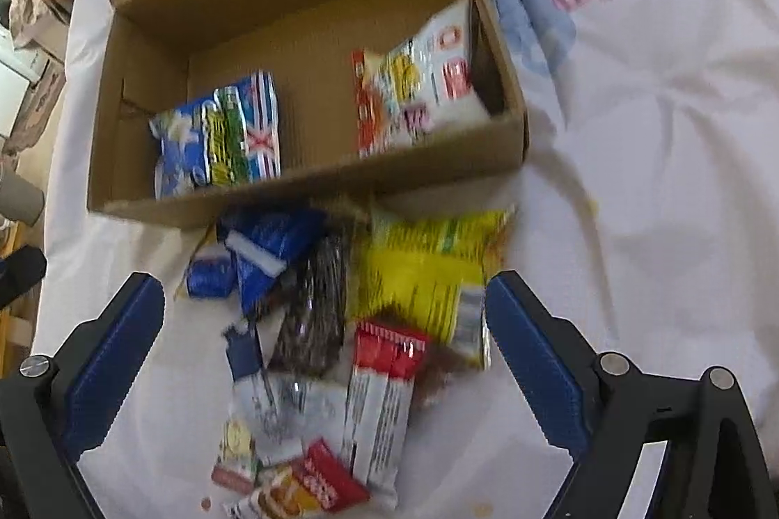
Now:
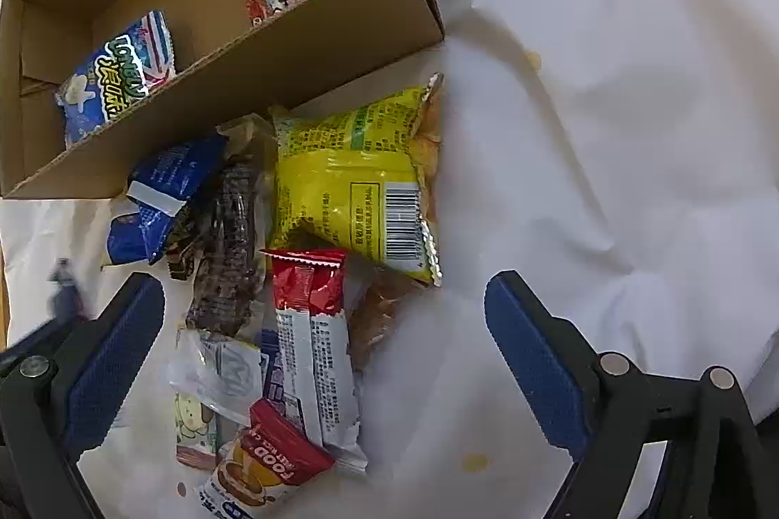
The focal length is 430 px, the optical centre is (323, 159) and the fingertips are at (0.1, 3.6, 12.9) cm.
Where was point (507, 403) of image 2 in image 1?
[518, 465]
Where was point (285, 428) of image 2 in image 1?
[335, 464]
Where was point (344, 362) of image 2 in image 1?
[404, 419]
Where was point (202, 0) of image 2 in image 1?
[310, 72]
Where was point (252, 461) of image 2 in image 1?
[298, 488]
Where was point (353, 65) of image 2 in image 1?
[445, 175]
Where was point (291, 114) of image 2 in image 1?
[383, 205]
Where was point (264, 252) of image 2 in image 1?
[353, 320]
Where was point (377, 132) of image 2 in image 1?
[462, 245]
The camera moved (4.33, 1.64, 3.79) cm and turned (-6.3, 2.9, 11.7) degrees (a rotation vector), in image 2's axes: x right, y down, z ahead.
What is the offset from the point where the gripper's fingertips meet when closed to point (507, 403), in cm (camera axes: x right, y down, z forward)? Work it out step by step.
Match in image 1: (518, 465)
Lens distortion: too large to triangulate
Depth ~ 13.6 cm
Right of the camera ~ 7.2 cm
Down from the camera ~ 9.5 cm
From the fingertips = (right, down, depth) - fingertips = (7.2, 9.5, 13.6) - (0.1, 3.6, 12.9) = (7.1, 5.9, 0.7) cm
If I closed now, would that point be between the fingertips? no
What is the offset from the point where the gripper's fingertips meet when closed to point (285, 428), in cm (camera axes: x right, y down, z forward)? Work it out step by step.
Match in image 1: (335, 464)
Lens distortion: too large to triangulate
Depth ~ 15.9 cm
Right of the camera ~ -1.6 cm
Down from the camera ~ 11.7 cm
From the fingertips = (right, down, depth) - fingertips = (-1.6, 11.7, 15.9) - (0.1, 3.6, 12.9) = (-1.7, 8.1, 3.0) cm
If I closed now, would that point be between the fingertips? no
